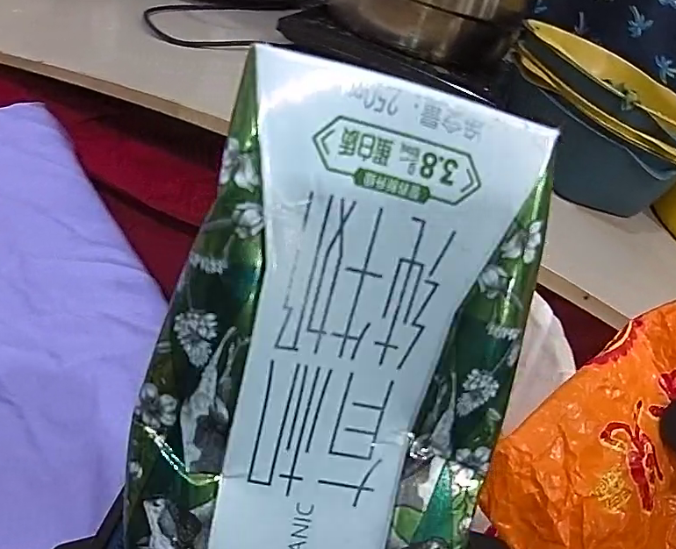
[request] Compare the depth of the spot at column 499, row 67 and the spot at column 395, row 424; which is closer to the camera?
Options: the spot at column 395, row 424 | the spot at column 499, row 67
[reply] the spot at column 395, row 424
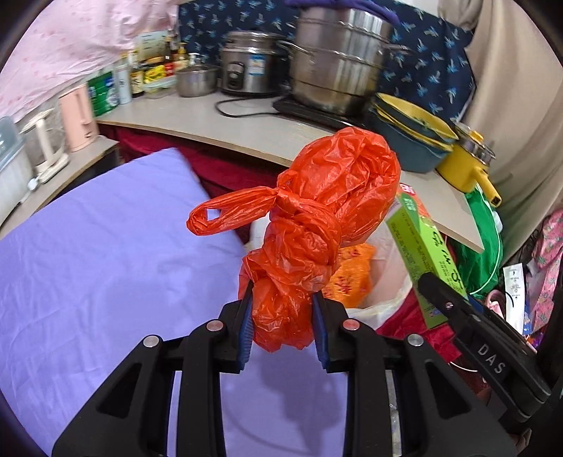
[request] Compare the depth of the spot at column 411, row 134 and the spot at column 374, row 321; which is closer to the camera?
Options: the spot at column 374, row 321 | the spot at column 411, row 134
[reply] the spot at column 374, row 321
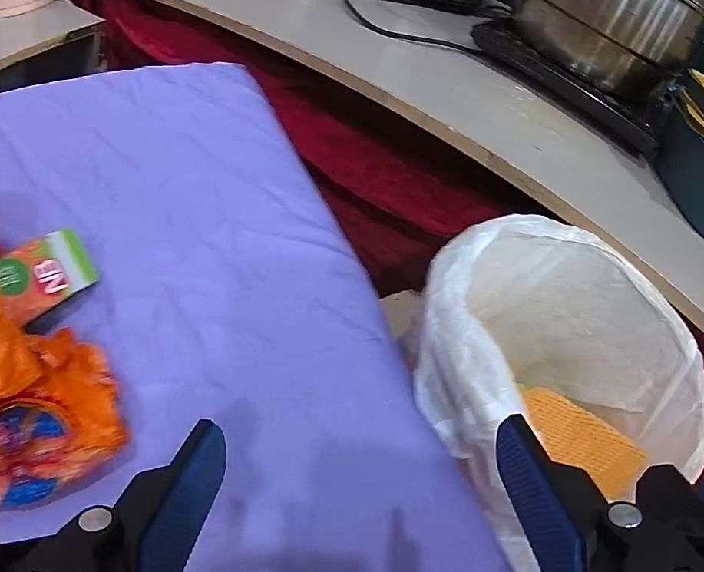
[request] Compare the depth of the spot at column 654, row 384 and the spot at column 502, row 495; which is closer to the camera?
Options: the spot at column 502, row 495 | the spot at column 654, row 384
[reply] the spot at column 502, row 495
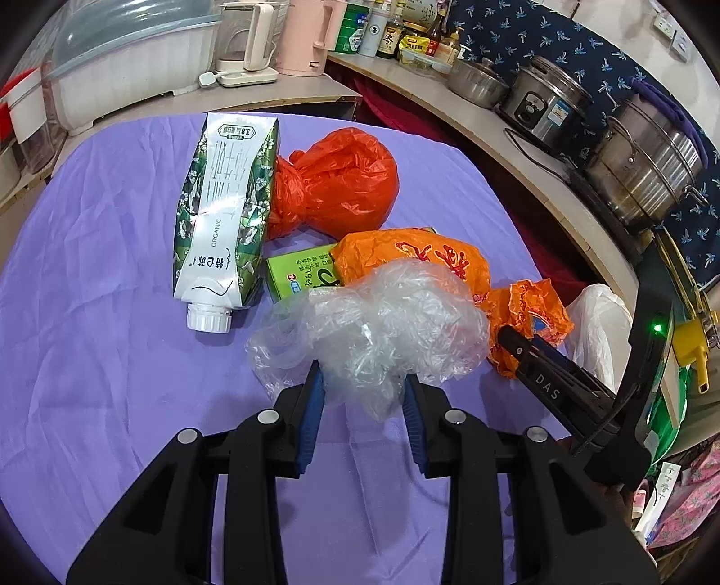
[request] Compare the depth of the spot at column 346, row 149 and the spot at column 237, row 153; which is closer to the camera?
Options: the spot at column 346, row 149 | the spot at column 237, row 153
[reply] the spot at column 237, row 153
